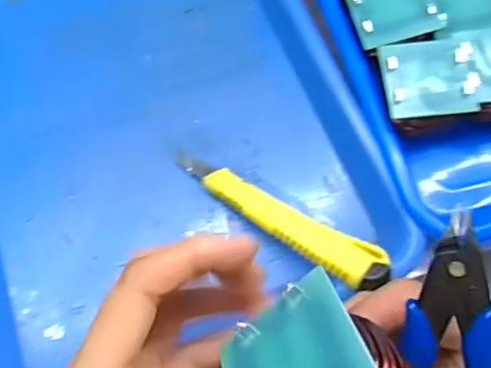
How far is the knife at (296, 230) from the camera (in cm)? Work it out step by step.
Edge pixels: (175, 163), (391, 274)
Real span parallel to the image plane: about 13.7 cm
Span in the image = sqrt((391 - 175)^2 + (274 - 163)^2) = 243 px
Focal length: about 560 px
Depth = focal length * real span / span in the image = 560 * 13.7 / 243 = 31.6 cm
